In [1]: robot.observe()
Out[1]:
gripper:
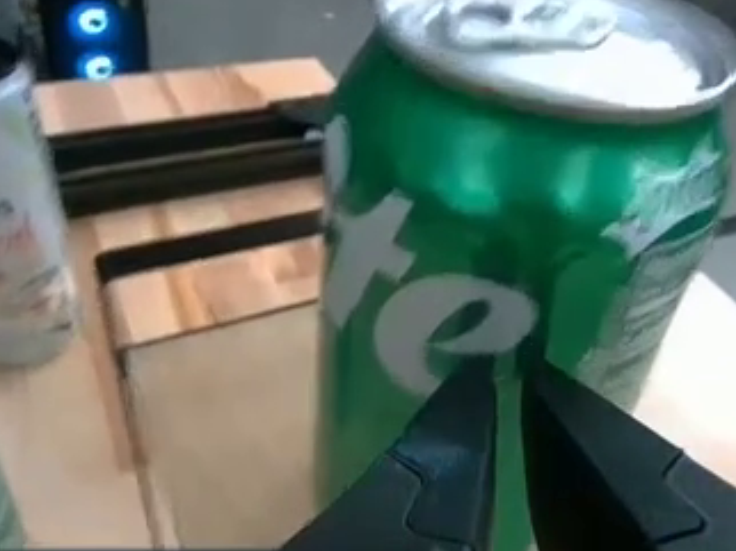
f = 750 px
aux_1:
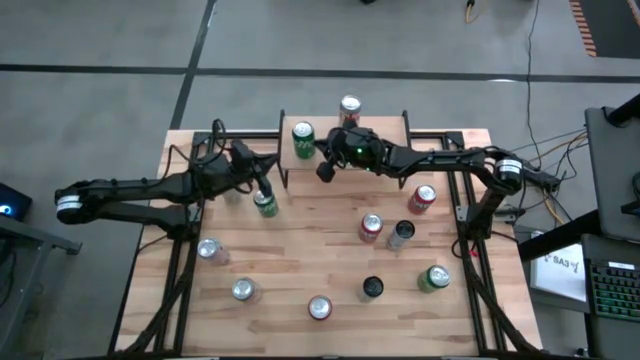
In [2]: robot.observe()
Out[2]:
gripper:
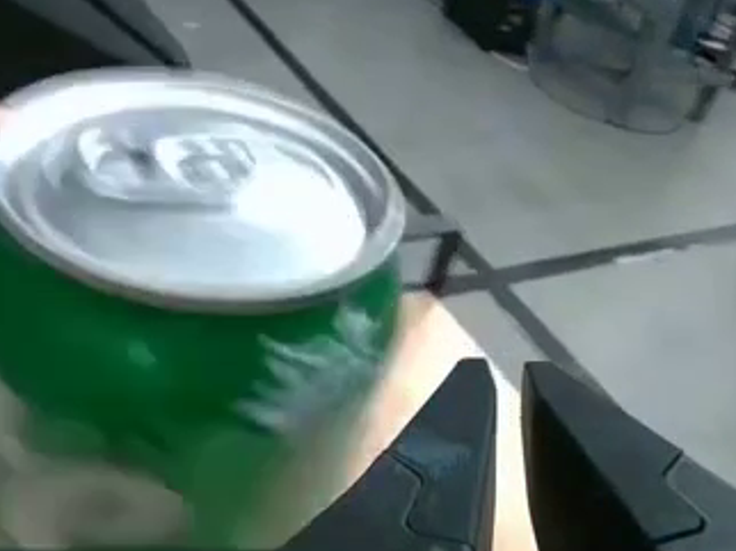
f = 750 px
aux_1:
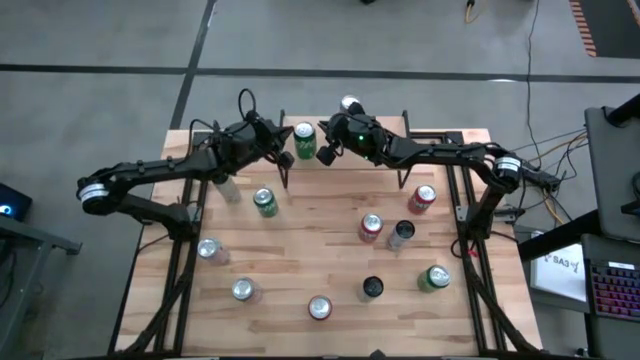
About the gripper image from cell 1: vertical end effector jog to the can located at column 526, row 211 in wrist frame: Up: 2.5 cm
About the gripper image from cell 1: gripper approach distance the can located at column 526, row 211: 1.5 cm
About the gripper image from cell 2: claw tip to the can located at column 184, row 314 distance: 5.1 cm
